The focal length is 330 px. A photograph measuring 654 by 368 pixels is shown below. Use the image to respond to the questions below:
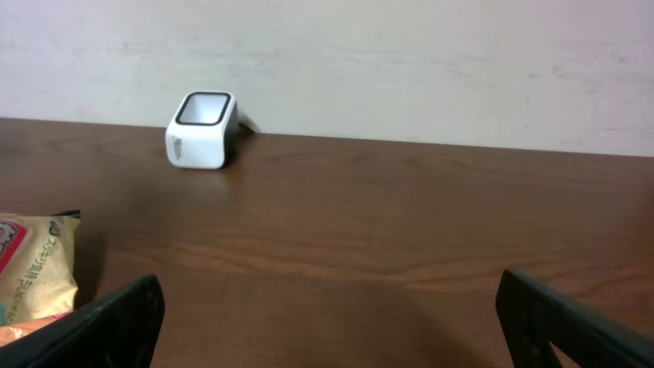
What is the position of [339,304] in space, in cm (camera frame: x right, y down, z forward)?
(1.4, 10.8, 29.3)

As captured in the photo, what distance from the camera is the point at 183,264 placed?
33.1cm

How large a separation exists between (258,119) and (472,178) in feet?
1.24

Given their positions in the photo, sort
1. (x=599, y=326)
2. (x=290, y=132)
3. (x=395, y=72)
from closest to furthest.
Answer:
(x=599, y=326) < (x=395, y=72) < (x=290, y=132)

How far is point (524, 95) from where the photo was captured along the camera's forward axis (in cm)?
54.2

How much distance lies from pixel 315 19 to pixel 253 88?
15.6 centimetres

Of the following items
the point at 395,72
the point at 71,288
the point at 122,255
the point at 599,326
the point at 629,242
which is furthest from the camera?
the point at 395,72

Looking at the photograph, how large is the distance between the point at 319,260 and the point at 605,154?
0.56m

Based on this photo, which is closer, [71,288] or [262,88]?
[71,288]

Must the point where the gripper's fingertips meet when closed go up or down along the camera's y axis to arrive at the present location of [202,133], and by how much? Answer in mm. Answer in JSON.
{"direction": "up", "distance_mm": 105}

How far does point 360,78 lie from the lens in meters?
0.56

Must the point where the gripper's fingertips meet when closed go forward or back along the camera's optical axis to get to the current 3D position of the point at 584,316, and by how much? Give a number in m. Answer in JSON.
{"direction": "back", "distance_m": 0.028}

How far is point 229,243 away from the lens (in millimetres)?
359

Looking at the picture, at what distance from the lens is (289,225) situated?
388 mm

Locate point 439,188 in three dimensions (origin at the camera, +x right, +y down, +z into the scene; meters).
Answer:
(0.163, 0.009, 0.465)

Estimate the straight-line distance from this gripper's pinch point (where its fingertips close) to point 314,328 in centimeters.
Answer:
19.7

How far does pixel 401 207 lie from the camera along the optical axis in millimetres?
425

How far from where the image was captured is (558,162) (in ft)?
1.79

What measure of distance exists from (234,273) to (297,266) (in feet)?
0.20

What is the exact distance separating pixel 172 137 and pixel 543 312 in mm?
491

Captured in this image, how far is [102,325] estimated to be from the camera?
70 millimetres

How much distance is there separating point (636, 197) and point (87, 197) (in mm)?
741

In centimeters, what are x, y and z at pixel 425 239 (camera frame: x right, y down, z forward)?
(11.3, 6.4, 37.0)

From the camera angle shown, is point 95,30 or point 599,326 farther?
point 95,30

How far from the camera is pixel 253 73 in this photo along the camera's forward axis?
0.57 meters

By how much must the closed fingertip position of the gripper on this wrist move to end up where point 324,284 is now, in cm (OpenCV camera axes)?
(0.1, 6.1, 21.7)

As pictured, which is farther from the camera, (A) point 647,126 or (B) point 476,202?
(A) point 647,126
